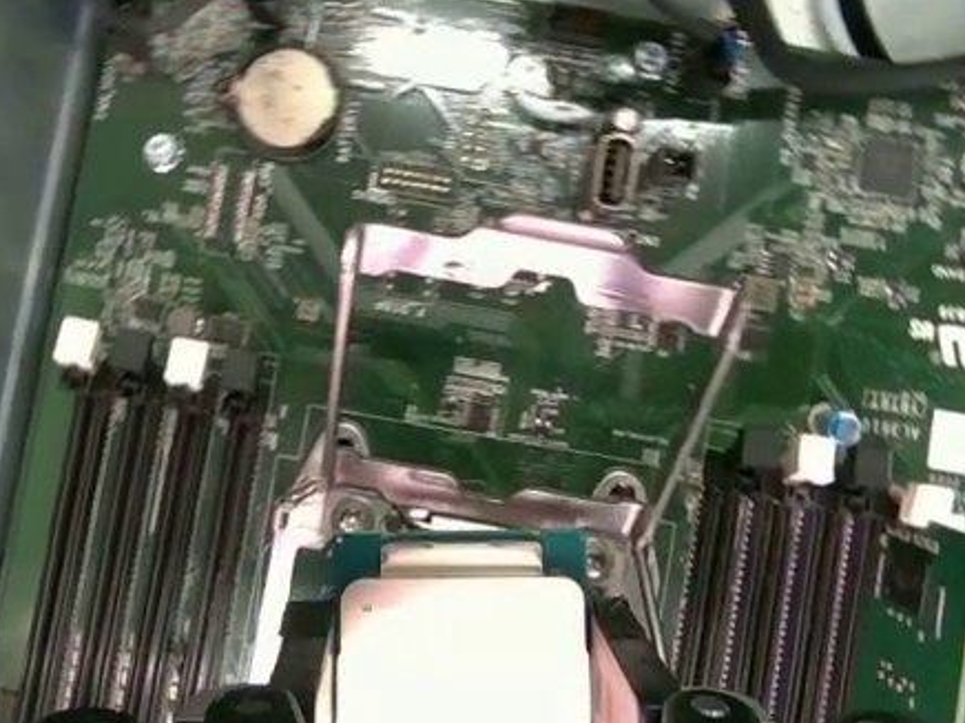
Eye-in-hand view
**I need the width of the chip at (x=890, y=160).**
Maybe 0.5 in.

**Need depth of the chip at (x=890, y=160) from the camera.**
It's 7.0 in away.

**What's the distance to the green motherboard at (x=855, y=215) from the camera position?**
Looks like 7.0 in.

